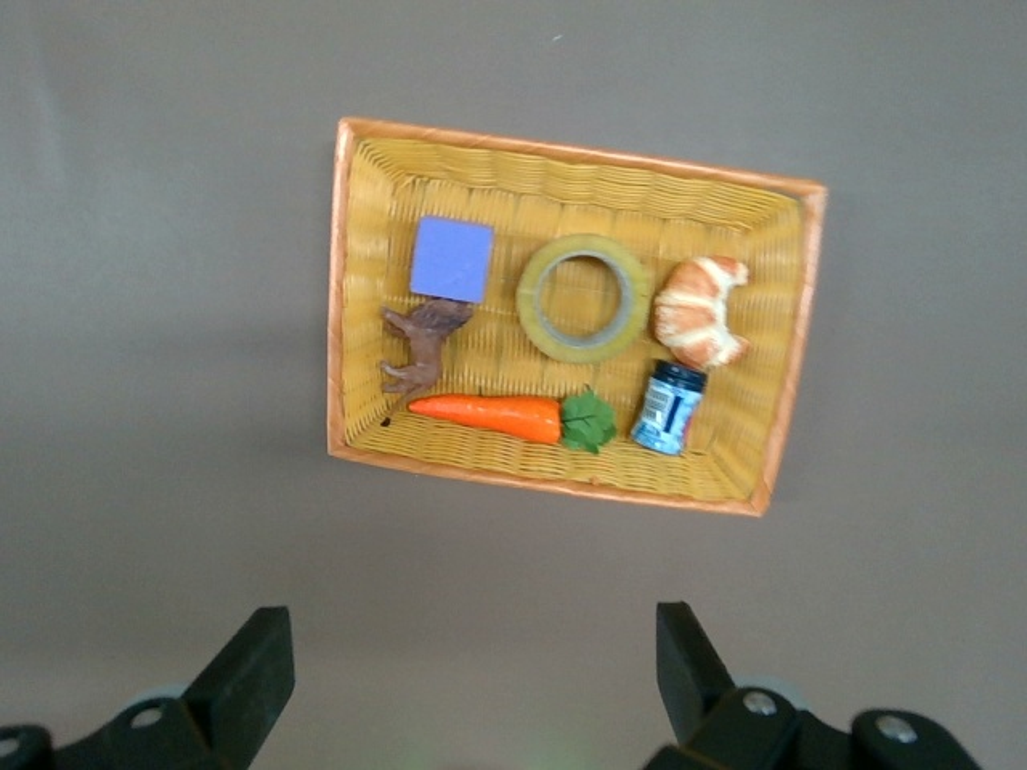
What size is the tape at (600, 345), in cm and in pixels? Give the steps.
True size ≈ 11.3 cm
Edge pixels: (535, 344), (629, 251)
Size in the image = √((629 - 535)² + (344 - 251)²) = 132 px
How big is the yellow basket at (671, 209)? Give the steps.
True size ≈ 39.6 cm
Edge pixels: (330, 287), (802, 351)
Size in the image = √((802 - 330)² + (351 - 287)²) = 476 px
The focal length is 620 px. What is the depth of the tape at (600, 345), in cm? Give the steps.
Distance = focal length × true size / size in the image = 620 × 11.3 / 132 = 53.1 cm
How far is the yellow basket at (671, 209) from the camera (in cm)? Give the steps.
Distance = focal length × true size / size in the image = 620 × 39.6 / 476 = 51.6 cm
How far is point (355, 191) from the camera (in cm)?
50.4
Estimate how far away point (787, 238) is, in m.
0.514
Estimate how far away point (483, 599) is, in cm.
63.3
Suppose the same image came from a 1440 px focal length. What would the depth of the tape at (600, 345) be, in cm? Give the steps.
Distance = focal length × true size / size in the image = 1440 × 11.3 / 132 = 123.3 cm
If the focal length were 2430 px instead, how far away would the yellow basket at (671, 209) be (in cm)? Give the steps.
Distance = focal length × true size / size in the image = 2430 × 39.6 / 476 = 202.2 cm
